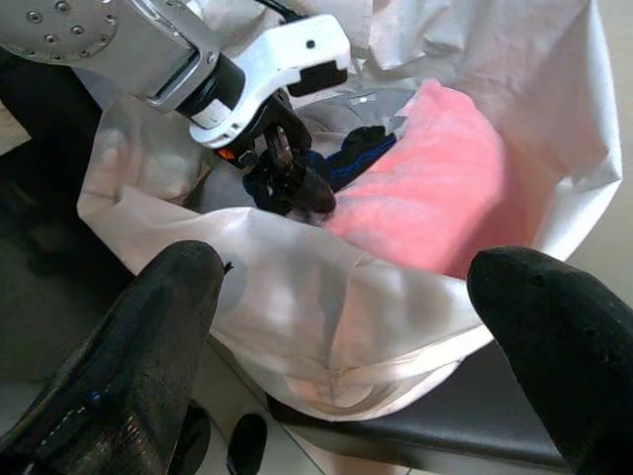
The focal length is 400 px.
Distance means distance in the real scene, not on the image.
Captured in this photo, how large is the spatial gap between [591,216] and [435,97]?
0.797 ft

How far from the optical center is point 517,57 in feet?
1.164

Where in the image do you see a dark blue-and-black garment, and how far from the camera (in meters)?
(348, 158), 0.395 meters

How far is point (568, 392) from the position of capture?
2.65 inches

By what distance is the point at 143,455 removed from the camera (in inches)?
2.45

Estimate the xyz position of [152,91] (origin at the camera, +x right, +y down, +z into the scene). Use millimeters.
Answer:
(-89, -79, 218)

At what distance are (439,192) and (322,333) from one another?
0.652 feet

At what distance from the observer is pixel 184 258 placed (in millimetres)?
86

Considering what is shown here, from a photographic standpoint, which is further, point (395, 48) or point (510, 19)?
point (395, 48)

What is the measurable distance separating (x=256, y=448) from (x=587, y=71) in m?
0.722

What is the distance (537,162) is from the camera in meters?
0.343

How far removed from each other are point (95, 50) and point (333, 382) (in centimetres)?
24.3

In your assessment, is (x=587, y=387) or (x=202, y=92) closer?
(x=587, y=387)

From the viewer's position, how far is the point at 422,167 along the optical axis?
1.244ft

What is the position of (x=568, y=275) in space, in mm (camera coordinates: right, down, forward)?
(45, 7, 70)

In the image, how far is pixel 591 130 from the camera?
0.238 meters

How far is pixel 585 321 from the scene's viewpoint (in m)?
0.062
